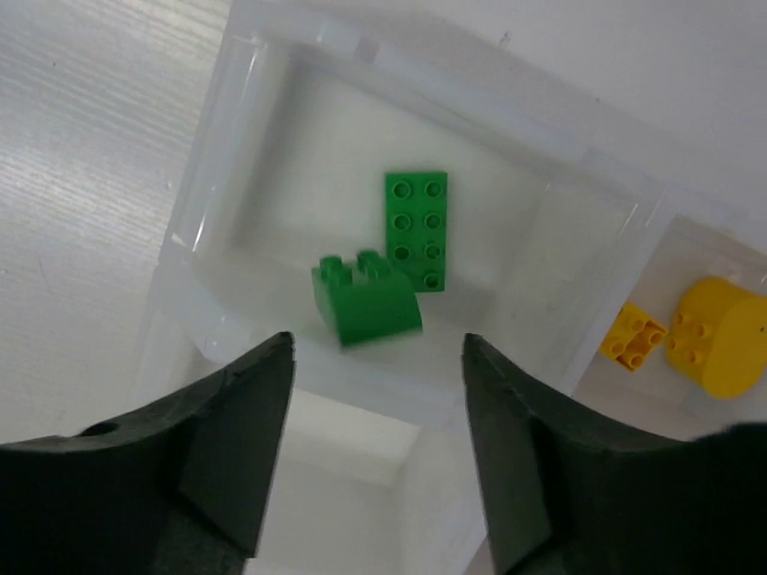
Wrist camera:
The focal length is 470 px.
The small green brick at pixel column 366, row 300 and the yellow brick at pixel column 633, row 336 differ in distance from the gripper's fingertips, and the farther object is the yellow brick.
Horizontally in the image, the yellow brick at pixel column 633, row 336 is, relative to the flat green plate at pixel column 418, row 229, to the right.
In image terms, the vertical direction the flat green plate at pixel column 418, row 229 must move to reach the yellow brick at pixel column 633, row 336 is down.
